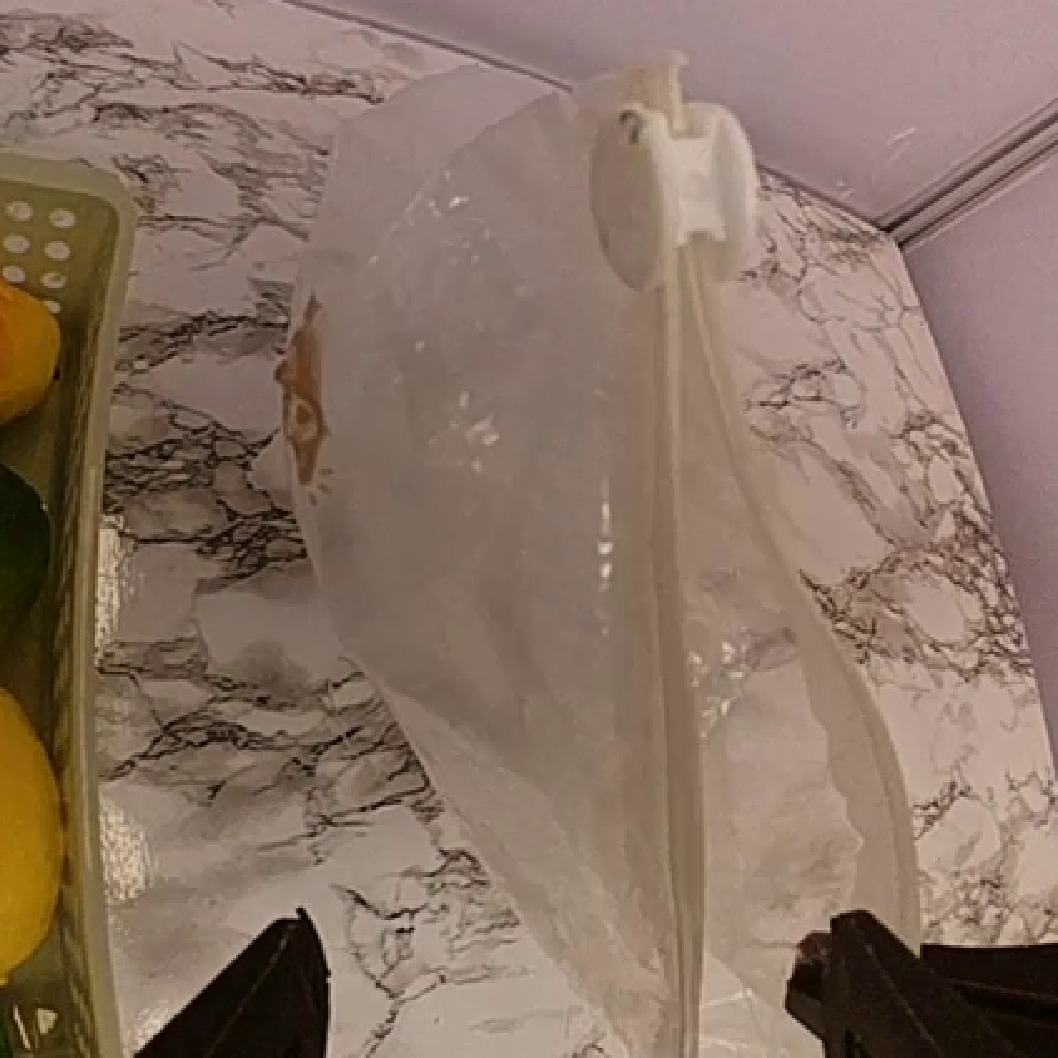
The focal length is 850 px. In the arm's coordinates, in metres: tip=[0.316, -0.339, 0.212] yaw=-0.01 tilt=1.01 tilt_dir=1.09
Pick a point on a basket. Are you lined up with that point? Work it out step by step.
Basket: pixel (63, 231)
Spot straight below the gripper: (218, 897)
Gap right in the picture ≈ -0.095 m
Gap up in the picture ≈ 0.189 m
Picture right, in the arm's axes = (cos(yaw), sin(yaw)) = (cos(-0.01), sin(-0.01)) = (1.000, -0.010)
Picture up, in the arm's axes = (-sin(yaw), cos(yaw)) = (0.010, 1.000)
Move = gap right · picture right + gap up · picture up = -0.095 · (1.000, -0.010) + 0.189 · (0.010, 1.000) = (-0.093, 0.190) m
Target = tip + move = (0.316, -0.339) + (-0.093, 0.190) = (0.223, -0.149) m
Length of the move = √((-0.093)² + 0.190²) = 0.212 m
Lined up (within 0.02 m)? 0.212 ≥ 0.02, so no
